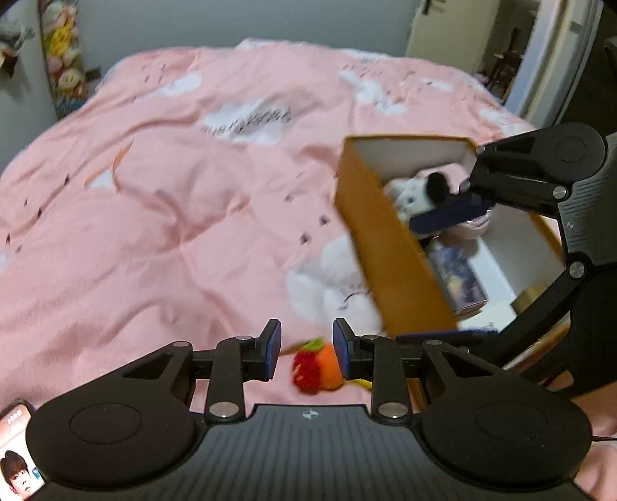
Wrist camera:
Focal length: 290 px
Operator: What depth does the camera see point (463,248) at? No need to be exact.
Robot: 37 centimetres
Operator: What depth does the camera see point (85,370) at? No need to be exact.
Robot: 13 centimetres
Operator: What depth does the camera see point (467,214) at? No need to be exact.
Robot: 16 centimetres
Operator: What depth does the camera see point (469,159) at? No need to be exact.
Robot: 37 centimetres
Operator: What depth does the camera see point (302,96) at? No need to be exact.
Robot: 48 centimetres
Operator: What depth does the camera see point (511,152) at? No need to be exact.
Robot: 13 centimetres
